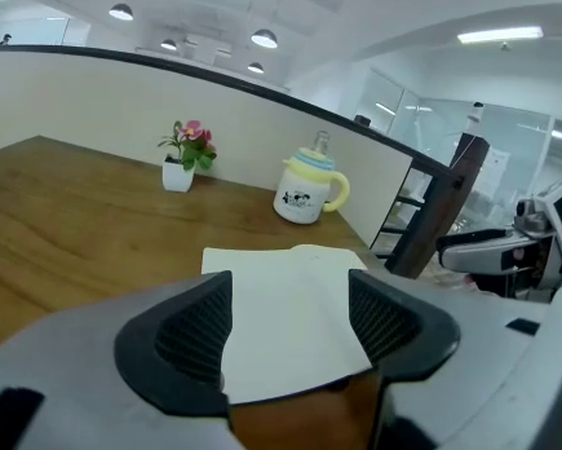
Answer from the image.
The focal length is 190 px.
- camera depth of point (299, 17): 2.5 meters
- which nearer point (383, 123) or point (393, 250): point (393, 250)
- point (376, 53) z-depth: 1.7 meters
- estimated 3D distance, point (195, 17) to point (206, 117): 5.6 meters
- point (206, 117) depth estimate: 0.4 meters
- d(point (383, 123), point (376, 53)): 1.6 meters
